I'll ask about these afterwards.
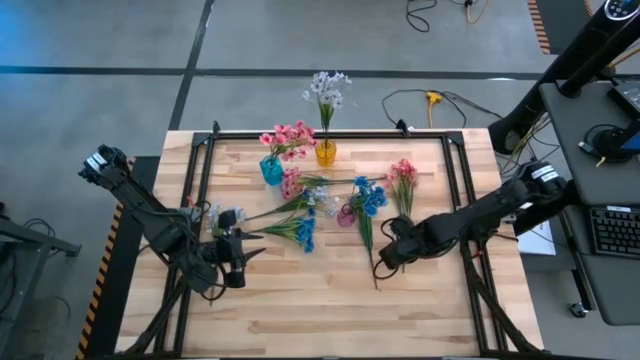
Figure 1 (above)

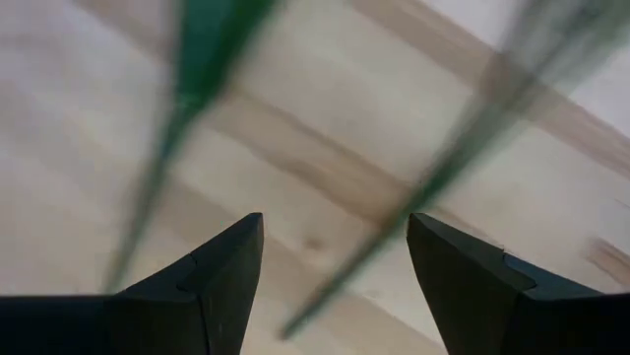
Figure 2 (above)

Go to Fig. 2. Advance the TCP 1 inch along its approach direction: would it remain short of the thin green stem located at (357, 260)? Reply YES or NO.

YES

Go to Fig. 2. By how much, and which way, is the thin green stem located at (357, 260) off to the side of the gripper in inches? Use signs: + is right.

0.5

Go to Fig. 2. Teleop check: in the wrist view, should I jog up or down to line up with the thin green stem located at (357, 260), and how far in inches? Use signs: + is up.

-1.7

